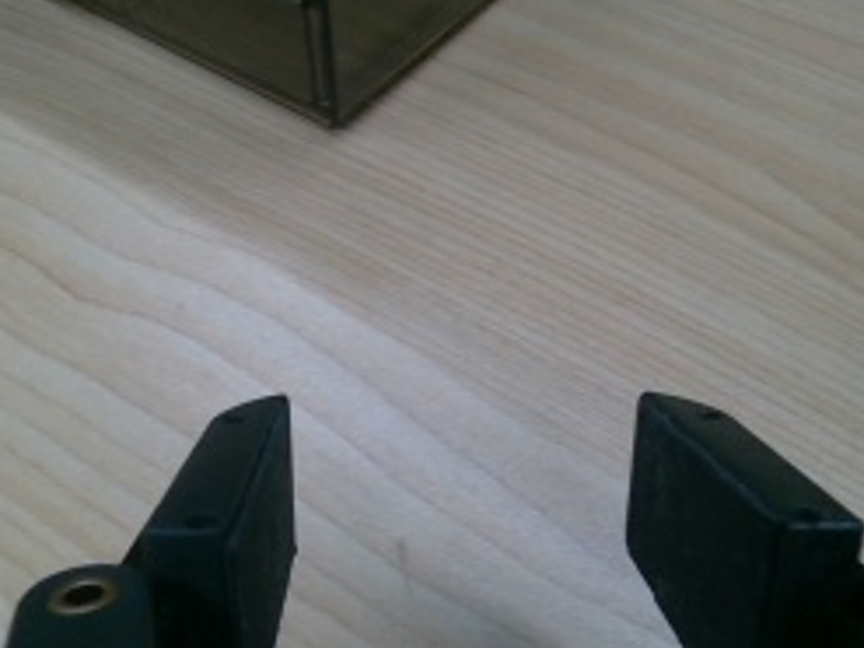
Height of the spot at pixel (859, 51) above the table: 0.0 cm.
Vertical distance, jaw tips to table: 3.6 cm.
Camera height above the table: 13.6 cm.
